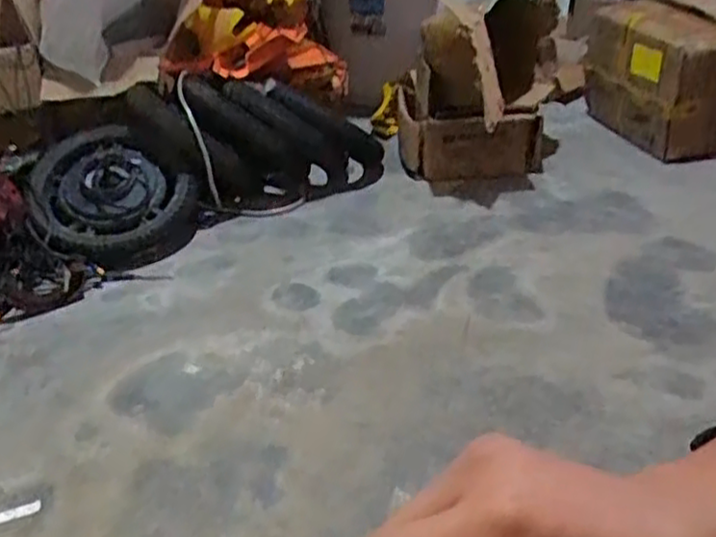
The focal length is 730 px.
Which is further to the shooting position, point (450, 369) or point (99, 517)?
point (450, 369)

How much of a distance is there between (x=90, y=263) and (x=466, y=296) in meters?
0.80

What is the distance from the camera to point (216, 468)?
41.74 inches

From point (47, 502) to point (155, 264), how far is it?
648mm

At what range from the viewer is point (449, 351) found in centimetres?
126.5

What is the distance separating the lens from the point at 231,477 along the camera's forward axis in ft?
3.44

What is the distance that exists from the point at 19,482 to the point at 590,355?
0.90m

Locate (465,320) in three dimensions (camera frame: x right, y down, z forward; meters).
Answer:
(0.194, 0.095, 1.310)

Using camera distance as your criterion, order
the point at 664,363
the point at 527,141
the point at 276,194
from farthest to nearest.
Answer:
the point at 276,194, the point at 527,141, the point at 664,363

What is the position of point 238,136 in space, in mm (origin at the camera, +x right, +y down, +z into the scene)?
(-302, -334, 1839)

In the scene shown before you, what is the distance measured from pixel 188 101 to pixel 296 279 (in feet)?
1.76

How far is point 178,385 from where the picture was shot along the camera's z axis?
1.23 metres

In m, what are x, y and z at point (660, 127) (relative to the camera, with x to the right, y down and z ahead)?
(0.751, -0.350, 1.796)

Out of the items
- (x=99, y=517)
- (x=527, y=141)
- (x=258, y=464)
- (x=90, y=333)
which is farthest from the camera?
(x=527, y=141)

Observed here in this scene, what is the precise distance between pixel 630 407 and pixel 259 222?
3.312 feet

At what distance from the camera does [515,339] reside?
49.62 inches

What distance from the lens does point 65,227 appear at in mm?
1603

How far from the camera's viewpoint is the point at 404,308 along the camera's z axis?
1.42 m

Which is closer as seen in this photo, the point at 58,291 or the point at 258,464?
the point at 258,464

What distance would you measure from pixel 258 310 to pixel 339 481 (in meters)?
0.46

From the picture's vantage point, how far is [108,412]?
1.18 meters

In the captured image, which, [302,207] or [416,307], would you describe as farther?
[302,207]

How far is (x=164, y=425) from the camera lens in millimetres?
1132
